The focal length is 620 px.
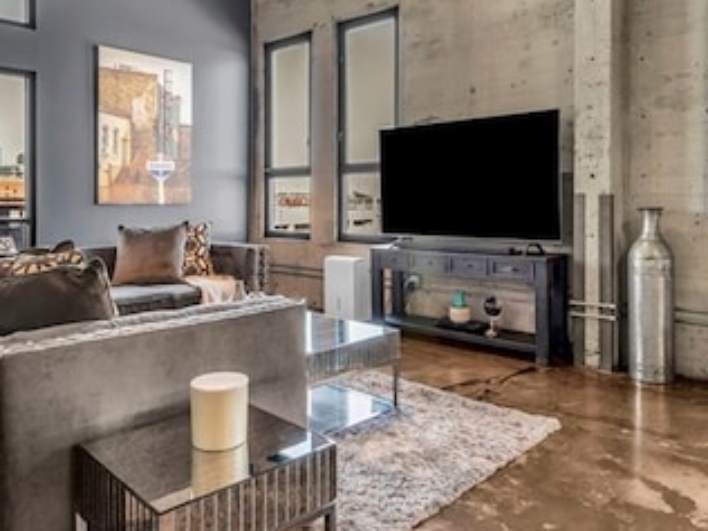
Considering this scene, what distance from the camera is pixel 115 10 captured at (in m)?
5.43

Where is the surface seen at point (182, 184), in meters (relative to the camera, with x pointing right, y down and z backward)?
(-1.70, -0.82, -6.07)

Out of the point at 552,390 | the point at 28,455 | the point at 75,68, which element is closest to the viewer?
the point at 28,455

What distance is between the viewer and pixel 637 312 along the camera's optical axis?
395 centimetres

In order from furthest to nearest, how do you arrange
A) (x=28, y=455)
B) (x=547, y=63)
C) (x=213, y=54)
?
(x=213, y=54) > (x=547, y=63) > (x=28, y=455)

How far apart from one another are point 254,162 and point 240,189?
12.8 inches

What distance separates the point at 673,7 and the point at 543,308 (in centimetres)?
212

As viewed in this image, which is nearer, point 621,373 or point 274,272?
point 621,373

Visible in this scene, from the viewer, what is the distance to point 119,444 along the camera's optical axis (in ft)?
5.26

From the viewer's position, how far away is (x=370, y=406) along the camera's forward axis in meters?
3.33

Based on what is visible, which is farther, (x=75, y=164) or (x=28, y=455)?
(x=75, y=164)

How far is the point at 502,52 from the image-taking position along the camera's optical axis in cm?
468

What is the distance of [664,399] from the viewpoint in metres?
3.60

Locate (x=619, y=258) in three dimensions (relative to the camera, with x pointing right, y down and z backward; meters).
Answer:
(1.77, -0.06, -4.17)

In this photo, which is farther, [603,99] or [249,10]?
[249,10]

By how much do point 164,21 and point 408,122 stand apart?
8.52 ft

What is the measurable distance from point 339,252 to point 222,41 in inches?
100.0

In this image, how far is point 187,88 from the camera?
6.00m

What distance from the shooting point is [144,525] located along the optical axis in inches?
52.2

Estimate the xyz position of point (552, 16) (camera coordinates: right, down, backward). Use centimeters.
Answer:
(144, -182, -436)

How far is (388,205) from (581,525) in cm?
327

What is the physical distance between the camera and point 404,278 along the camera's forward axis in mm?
5320

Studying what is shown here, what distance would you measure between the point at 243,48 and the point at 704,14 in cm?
439
